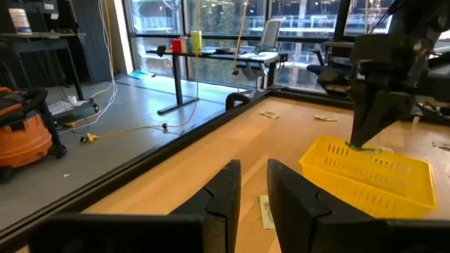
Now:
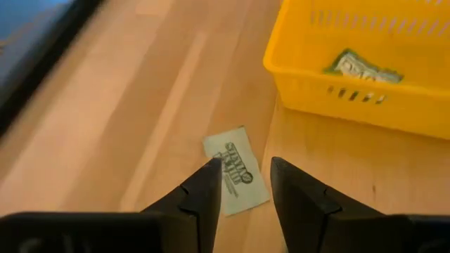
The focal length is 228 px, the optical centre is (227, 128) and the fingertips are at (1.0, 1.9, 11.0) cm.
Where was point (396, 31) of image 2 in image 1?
[370, 178]
